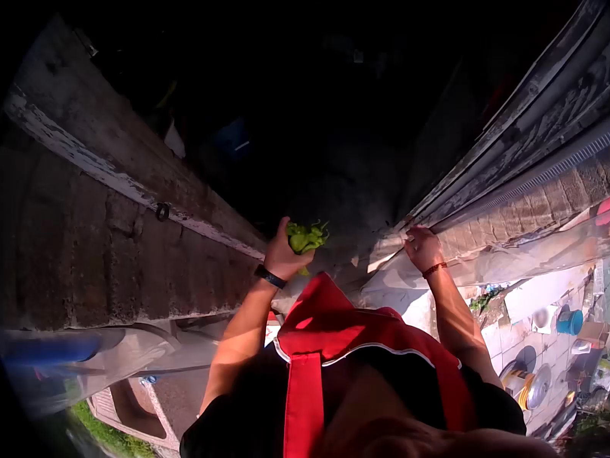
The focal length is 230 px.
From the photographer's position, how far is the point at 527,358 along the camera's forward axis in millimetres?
988

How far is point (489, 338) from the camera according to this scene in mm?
1171

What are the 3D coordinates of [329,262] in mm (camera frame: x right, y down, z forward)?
(137, 191, 1308)

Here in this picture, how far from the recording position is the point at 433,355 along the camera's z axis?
0.218 m

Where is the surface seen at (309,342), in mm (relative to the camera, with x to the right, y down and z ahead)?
(3, 145, 275)

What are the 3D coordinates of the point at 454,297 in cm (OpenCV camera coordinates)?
(30.1, 14.0, 38.8)

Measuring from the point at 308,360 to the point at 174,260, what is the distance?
0.259 m

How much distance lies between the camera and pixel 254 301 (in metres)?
0.400

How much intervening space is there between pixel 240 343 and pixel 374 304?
111.4 cm

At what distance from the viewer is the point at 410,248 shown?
498 millimetres

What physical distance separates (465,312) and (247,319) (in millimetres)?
418

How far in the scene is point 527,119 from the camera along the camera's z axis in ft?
0.935

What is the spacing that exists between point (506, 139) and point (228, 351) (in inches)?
29.71

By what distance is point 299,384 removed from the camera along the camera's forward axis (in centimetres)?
19.8

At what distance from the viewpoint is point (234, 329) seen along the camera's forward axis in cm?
37.4

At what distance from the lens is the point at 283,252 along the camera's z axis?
43.2 centimetres

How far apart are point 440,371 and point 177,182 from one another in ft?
1.389

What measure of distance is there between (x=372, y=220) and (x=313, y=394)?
1248 millimetres
